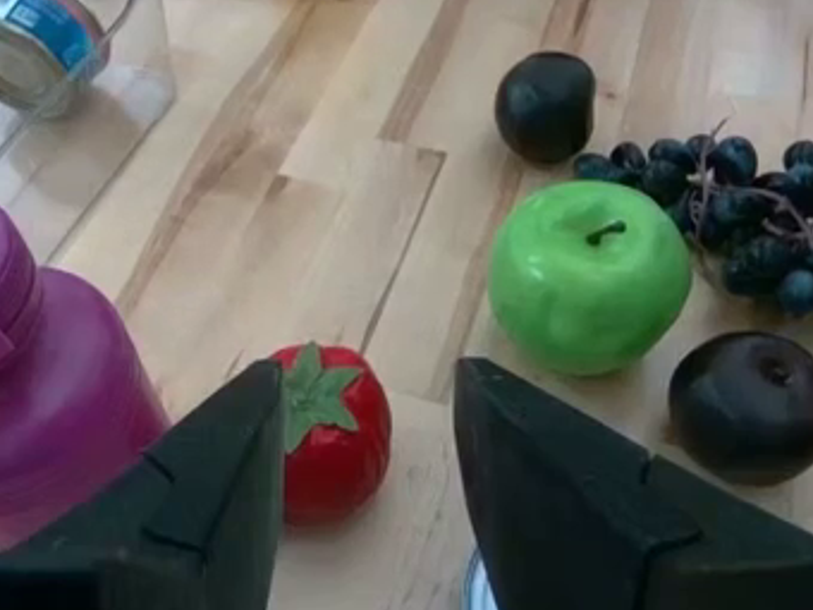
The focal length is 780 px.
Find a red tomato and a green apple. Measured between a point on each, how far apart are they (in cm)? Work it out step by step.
Red tomato: pixel (335, 400), depth ≈ 28.0 cm
Green apple: pixel (591, 257), depth ≈ 30.0 cm
Gap across the image ≈ 11.3 cm
Depth gap = 30.0 - 28.0 = 2.0 cm
Total distance = sqrt(gap across the image^2 + depth gap^2) = sqrt(11.3^2 + 2.0^2) = 11.5 cm
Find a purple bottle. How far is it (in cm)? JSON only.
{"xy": [17, 400], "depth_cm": 19.8}
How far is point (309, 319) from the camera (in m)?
0.377
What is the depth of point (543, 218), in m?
0.318
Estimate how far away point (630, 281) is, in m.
0.292
